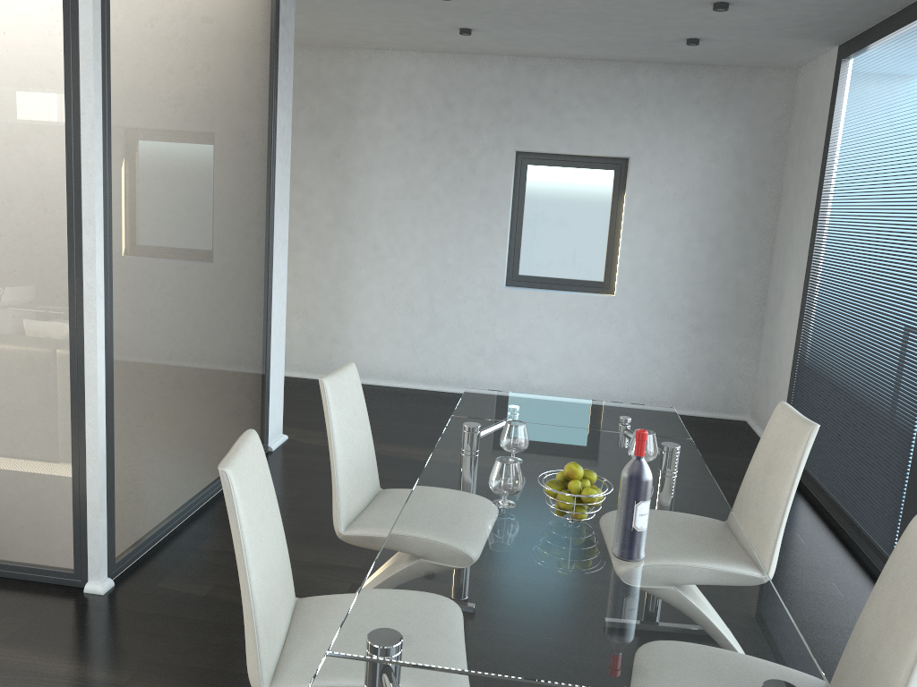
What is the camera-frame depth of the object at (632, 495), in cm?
195.3
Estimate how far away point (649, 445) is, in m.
2.595
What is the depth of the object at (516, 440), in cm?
264.7
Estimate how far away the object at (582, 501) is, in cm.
217.7
